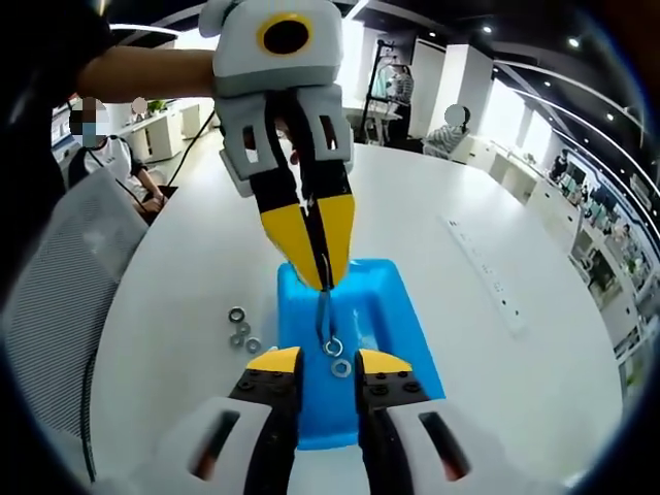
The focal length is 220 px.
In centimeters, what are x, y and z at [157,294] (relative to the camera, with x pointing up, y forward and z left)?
(-5.5, 21.2, 22.4)

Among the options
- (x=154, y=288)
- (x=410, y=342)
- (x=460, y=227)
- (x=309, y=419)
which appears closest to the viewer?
(x=309, y=419)

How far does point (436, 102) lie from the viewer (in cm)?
313.4

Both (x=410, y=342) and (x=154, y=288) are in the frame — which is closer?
(x=410, y=342)

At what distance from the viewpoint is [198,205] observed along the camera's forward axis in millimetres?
354

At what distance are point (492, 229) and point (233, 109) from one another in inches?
21.93

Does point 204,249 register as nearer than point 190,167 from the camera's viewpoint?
Yes

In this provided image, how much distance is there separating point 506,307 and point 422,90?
170.79 inches

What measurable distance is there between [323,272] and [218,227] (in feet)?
0.898

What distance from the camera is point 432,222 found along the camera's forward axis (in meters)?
0.400

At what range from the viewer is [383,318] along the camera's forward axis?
0.230m

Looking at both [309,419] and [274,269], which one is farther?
[274,269]

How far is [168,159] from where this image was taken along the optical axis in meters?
2.400

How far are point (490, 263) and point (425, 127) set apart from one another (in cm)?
429.2

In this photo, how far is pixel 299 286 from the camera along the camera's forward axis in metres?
0.227

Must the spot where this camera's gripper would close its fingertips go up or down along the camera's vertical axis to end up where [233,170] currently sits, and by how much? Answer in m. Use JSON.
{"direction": "up", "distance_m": 0.106}

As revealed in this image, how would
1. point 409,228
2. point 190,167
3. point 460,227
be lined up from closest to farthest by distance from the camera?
point 409,228, point 460,227, point 190,167

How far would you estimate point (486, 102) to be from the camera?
2639 mm

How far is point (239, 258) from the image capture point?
0.905ft

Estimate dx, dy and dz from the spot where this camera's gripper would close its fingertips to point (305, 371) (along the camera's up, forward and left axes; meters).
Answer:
(-0.051, 0.057, 0.028)

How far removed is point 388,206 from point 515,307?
30.9cm

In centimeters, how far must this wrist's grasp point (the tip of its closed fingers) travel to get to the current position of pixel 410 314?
9.3

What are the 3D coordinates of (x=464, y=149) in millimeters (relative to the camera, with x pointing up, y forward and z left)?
(1772, 2929, -2287)

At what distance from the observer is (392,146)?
6.867 feet

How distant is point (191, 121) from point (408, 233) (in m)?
4.279

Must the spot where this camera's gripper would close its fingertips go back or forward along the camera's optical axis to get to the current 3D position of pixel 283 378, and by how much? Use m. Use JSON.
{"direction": "back", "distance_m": 0.048}

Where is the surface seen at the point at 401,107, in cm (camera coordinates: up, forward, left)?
(161.4, 195.7, -78.5)
